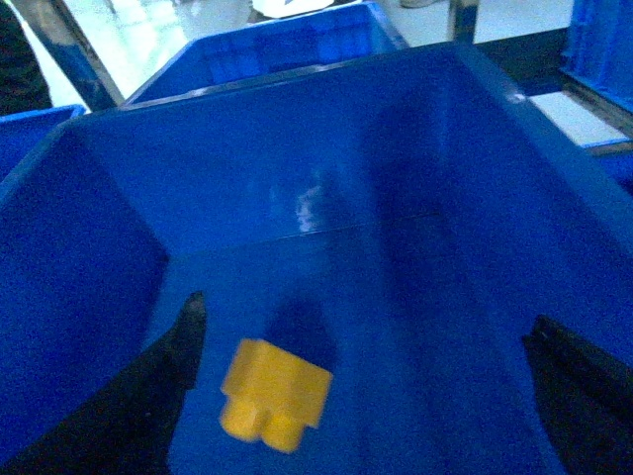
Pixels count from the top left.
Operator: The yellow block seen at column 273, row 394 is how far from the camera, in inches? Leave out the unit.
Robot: 9.5
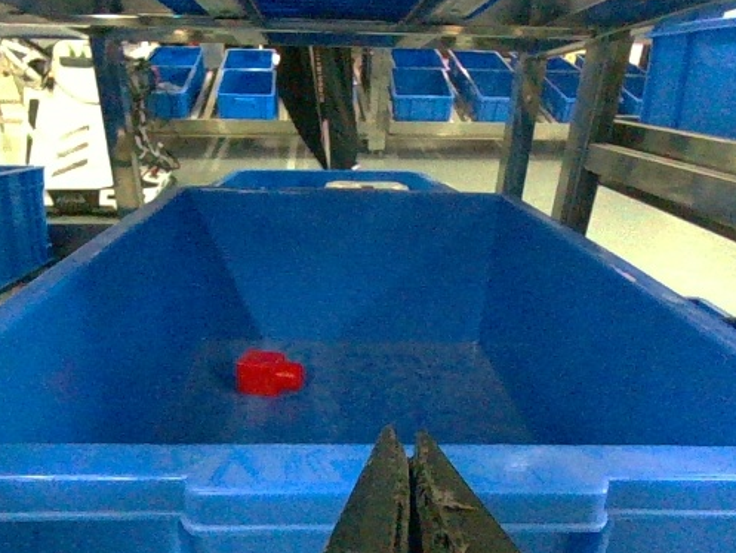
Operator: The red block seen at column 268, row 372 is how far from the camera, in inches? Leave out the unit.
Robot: 21.4
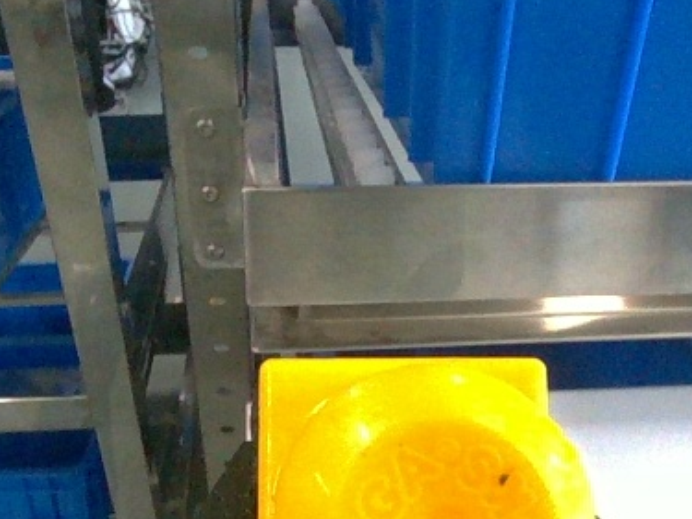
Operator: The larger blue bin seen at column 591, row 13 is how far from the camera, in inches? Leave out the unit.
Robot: 14.4
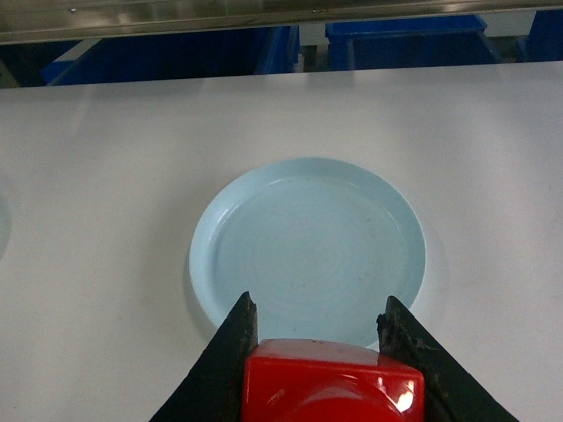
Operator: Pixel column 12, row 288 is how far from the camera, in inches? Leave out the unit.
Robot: 13.1
